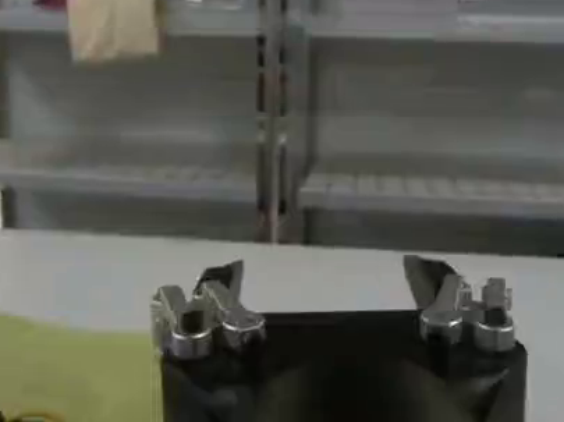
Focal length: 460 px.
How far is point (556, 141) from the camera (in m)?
1.314
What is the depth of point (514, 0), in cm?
126.2
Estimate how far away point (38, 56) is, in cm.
139.8
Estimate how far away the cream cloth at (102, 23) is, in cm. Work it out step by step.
Actual size: about 19.6 cm
Edges: (68, 25), (156, 20)
Size in the image = sqrt((156 - 68)^2 + (25 - 20)^2) = 88 px
Distance = focal length * actual size / size in the image = 460 * 19.6 / 88 = 102.5 cm
